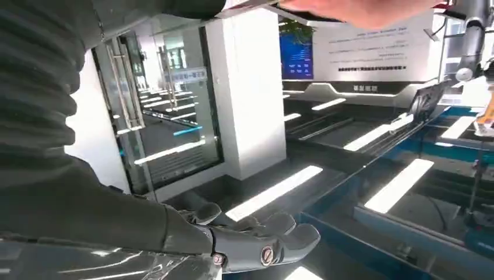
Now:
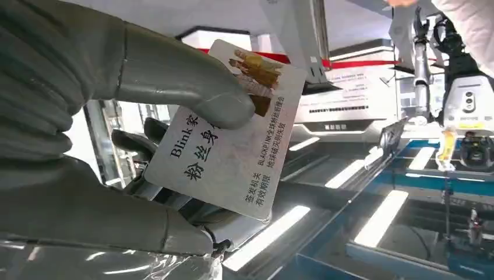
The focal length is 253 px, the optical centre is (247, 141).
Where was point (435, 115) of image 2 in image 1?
[484, 68]
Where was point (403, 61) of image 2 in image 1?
[457, 4]
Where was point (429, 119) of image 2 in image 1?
[475, 73]
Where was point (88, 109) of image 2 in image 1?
[95, 48]
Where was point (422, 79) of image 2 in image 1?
[478, 18]
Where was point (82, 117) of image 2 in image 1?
[89, 56]
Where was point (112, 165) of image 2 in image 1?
[121, 108]
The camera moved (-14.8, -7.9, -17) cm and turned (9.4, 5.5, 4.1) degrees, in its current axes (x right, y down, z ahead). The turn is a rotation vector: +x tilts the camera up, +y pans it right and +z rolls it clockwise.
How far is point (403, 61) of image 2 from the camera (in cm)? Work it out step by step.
Same point in image 1: (457, 4)
Lens distortion: small
With the camera's turn undone = (457, 4) rotated by (-9.4, -5.5, -4.1) degrees = (399, 49)
Shift in y = 49 − 61 = -12 px
Pixels from centre = 49 − 141 = -92 px
Depth = (focal length × move down − pixels from centre × move ahead) ÷ shift = (253 × (-7.9) − (-92) × (-17)) ÷ (-12) = (-1998.7 − 1564) ÷ (-12) = -3562.7 ÷ (-12) = 296.9 cm
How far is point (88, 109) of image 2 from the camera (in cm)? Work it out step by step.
Same point in image 1: (95, 48)
Lens distortion: small
With the camera's turn undone = (95, 48) rotated by (-9.4, -5.5, -4.1) degrees = (62, 100)
Shift in x = 62 − 88 = -26 px
Pixels from centre = 62 − 247 = -185 px
Depth = (focal length × move right − pixels from centre × move ahead) ÷ shift = (253 × (-14.8) − (-185) × (-17)) ÷ (-26) = (-3744.4 − 3145) ÷ (-26) = -6889.4 ÷ (-26) = 265.0 cm
